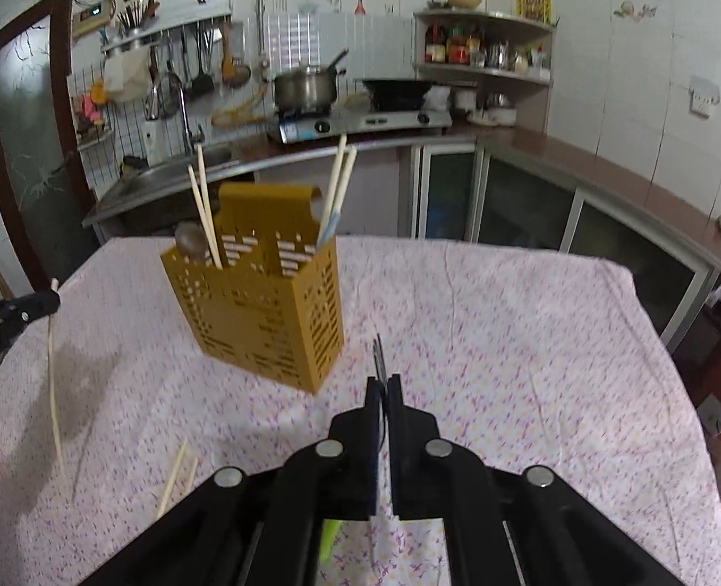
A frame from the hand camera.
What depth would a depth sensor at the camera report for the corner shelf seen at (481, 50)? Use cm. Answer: Roughly 129.7 centimetres.
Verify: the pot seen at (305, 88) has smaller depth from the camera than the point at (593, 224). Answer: No.
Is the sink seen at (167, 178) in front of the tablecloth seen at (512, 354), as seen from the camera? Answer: No.
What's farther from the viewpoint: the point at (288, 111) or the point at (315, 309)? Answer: The point at (288, 111).
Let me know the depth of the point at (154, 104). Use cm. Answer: Roughly 86.2 centimetres.
